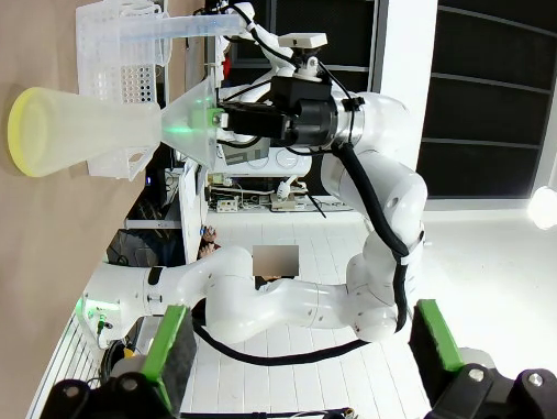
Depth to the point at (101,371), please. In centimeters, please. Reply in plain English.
The point at (101,371) lies at roughly 87 centimeters from the camera.
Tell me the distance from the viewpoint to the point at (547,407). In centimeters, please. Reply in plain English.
The point at (547,407) lies at roughly 8 centimeters from the camera.
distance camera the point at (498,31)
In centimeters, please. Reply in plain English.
From the lens, the point at (498,31) is about 411 centimeters away.
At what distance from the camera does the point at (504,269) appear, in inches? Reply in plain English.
In this image, the depth of the point at (504,269) is roughly 157 inches.
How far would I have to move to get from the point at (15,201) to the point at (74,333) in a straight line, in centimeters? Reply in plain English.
The point at (15,201) and the point at (74,333) sit about 50 centimeters from each other.
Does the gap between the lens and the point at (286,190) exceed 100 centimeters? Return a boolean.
true
